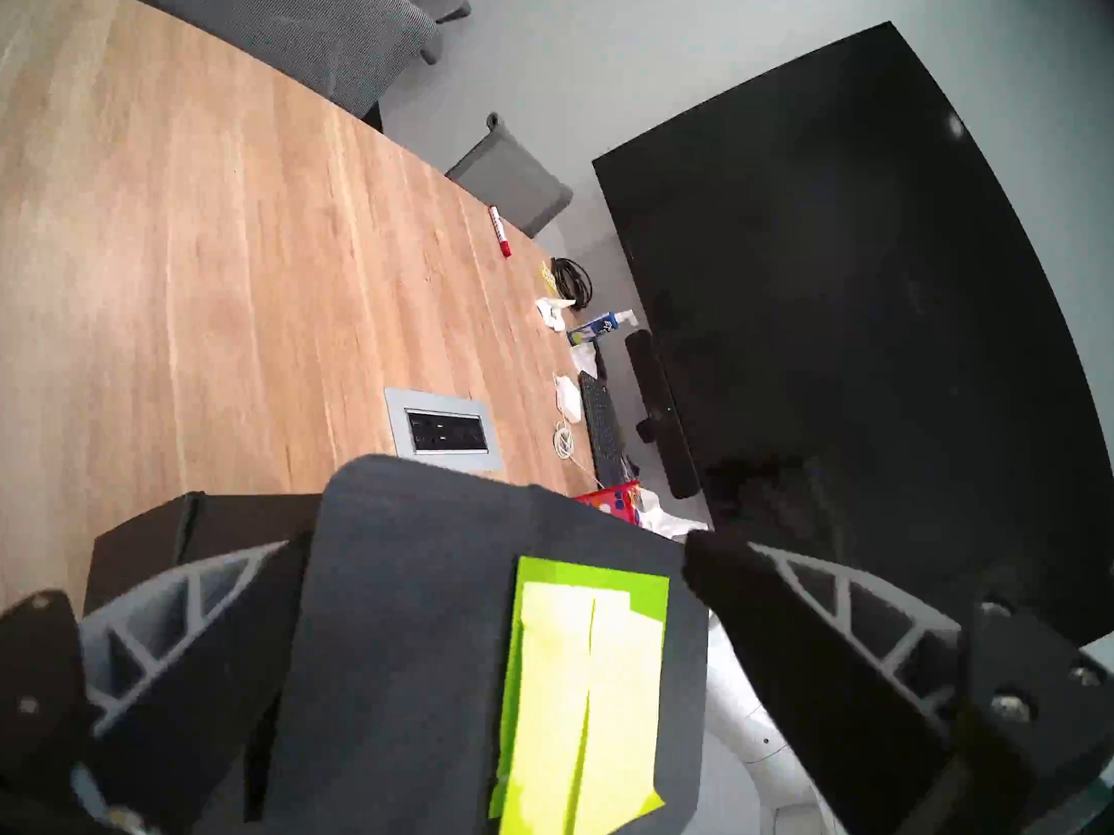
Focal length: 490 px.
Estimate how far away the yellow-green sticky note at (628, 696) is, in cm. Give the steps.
Actual span ≈ 7.5 cm
Opposite edges: (616, 829), (636, 613)
Span in pixels = √((636 - 616)² + (829 - 613)²) = 217 px
Depth = focal length · actual span / span in pixels = 490 · 7.5 / 217 = 16.9 cm
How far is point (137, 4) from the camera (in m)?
0.435
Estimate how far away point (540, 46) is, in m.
1.705
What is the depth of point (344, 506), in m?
0.109
